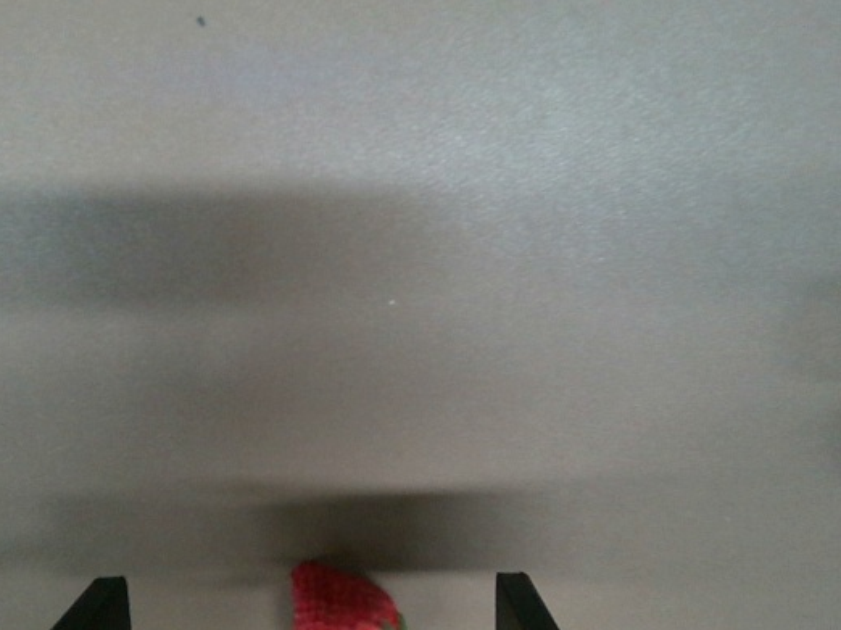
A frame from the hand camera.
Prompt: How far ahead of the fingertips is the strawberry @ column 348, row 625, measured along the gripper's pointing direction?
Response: Close to 0.4 in.

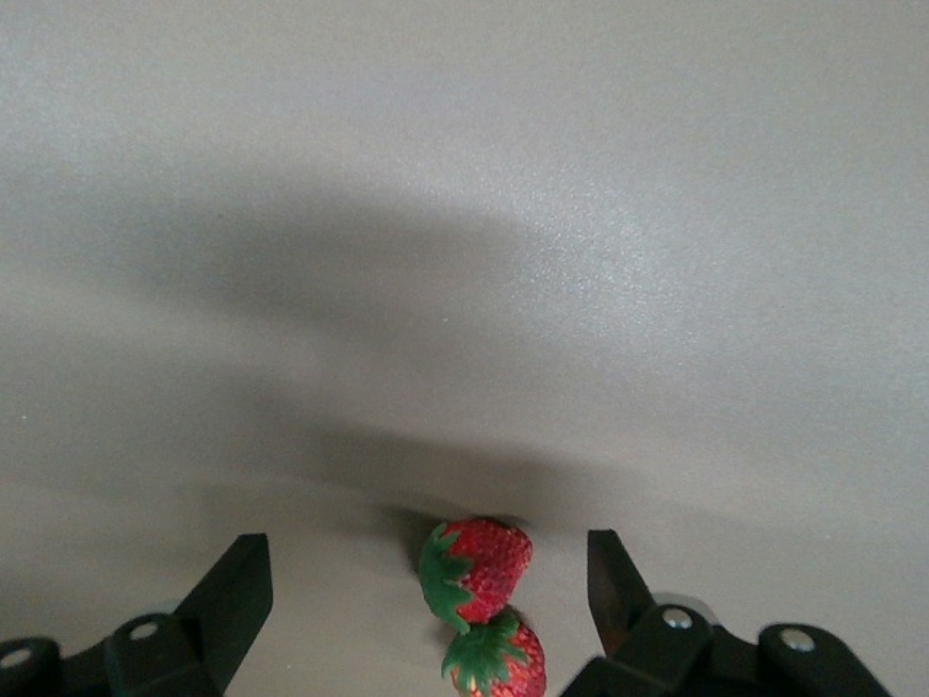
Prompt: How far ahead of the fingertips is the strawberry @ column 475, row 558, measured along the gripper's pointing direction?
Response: Close to 0.4 in.

